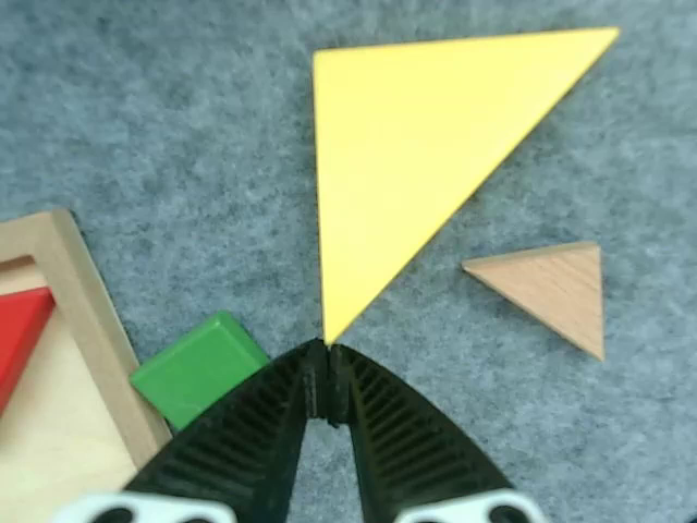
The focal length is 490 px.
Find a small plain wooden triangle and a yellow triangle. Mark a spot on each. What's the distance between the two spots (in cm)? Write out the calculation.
Small plain wooden triangle: at (550, 289), depth ≈ 12.8 cm
Yellow triangle: at (419, 142), depth ≈ 11.1 cm
Difference across the image ≈ 5.0 cm
Depth difference = 12.8 − 11.1 = 1.7 cm
Straight-line distance = √(difference across the image² + depth difference²) = √(5.0² + 1.7²) = 5.3 cm
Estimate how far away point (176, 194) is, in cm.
13.2
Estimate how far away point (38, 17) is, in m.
0.12
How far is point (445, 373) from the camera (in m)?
0.14
